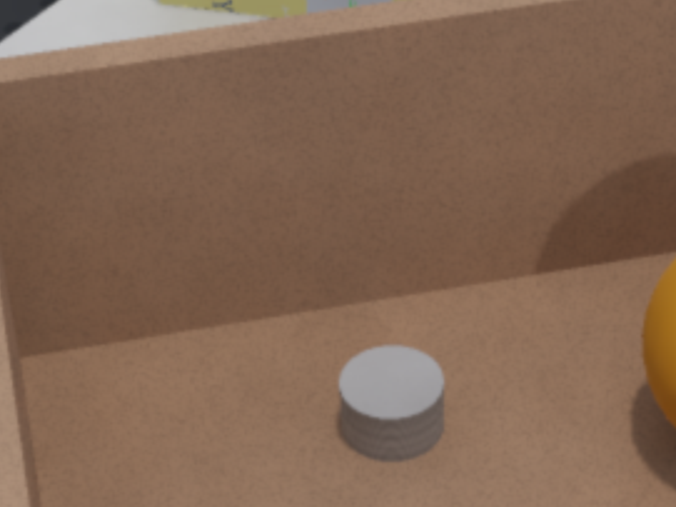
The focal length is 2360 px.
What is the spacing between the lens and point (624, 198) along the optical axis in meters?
0.828

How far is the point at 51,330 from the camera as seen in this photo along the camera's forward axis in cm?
81.5

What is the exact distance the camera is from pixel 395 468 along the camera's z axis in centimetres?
77.4

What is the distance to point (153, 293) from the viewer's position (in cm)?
81.4

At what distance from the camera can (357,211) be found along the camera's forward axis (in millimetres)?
808

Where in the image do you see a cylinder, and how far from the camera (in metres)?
(392, 403), 0.768 metres
